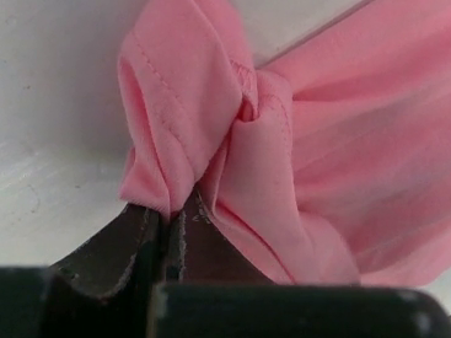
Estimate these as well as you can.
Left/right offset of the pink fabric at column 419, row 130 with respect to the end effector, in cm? 8.9 cm to the right or so.
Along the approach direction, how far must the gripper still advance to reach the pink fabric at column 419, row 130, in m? Around 0.032 m forward.
